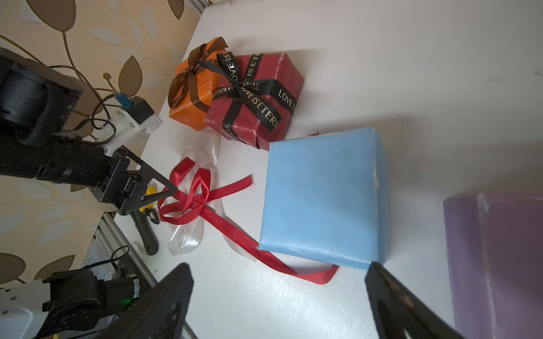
Query: How much do I need to move up or down, in my own frame, to center the gripper on the orange gift box near (195, 82)? Tell me briefly.
Result: Shift 5.6cm up to line up.
Query: Quick sanity check: is the dark red box near (276, 67) closer than 70cm to the end effector tips? (yes/no)
Result: Yes
Query: How far sideways, vertically and forward or back is the black ribbon near (246, 88) from the tool tip? Tell me briefly.
Result: 5.2cm left, 5.4cm up and 27.3cm forward to get there.
Query: Please tell me the depth of the red ribbon near (193, 201) as seen from the camera. Tell me briefly.
Result: Somewhere near 42.0cm.
Query: Looking at this frame, should the TCP go left to align with the orange gift box near (195, 82)? (yes/no)
Result: Yes
